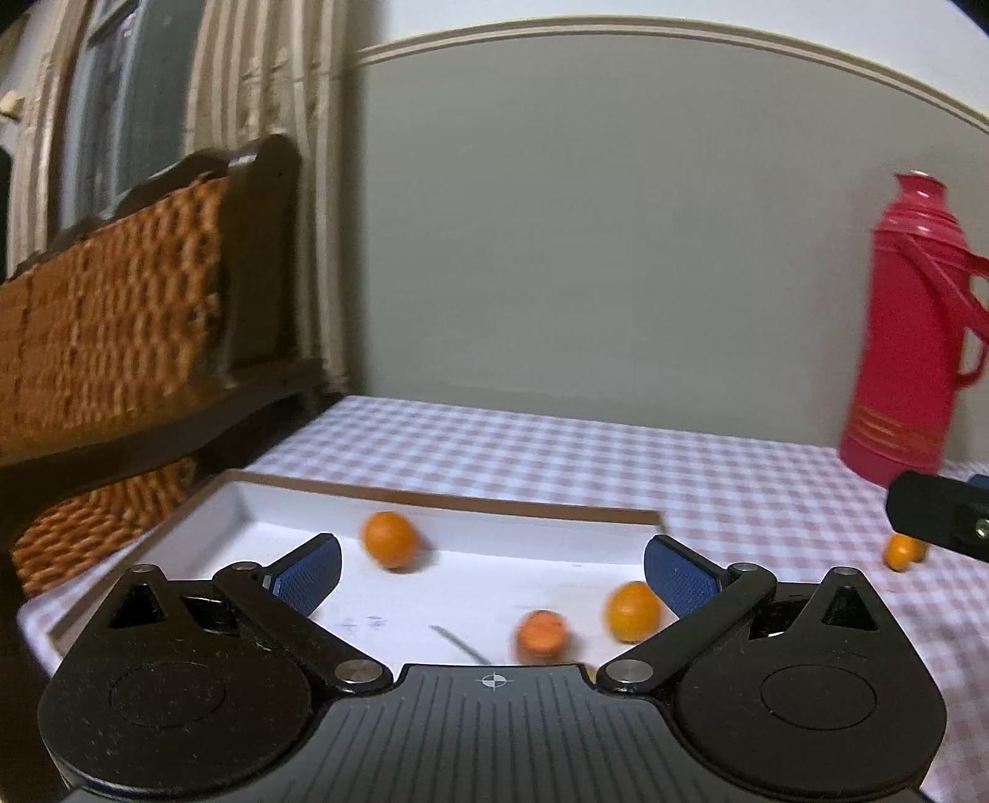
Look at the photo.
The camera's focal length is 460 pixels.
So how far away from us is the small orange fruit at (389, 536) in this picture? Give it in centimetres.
about 28.5 centimeters

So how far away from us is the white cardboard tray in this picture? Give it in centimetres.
about 30.9 centimeters

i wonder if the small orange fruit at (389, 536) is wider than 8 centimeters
no

